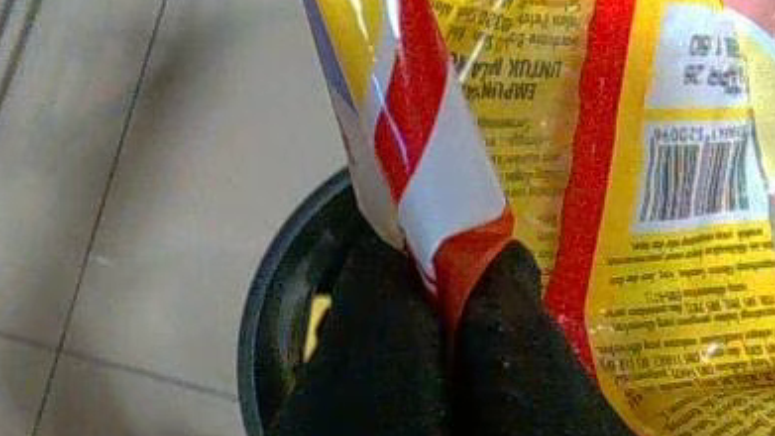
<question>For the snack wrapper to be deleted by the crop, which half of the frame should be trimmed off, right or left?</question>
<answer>right</answer>
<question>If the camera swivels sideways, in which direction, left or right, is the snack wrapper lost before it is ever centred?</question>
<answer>left</answer>
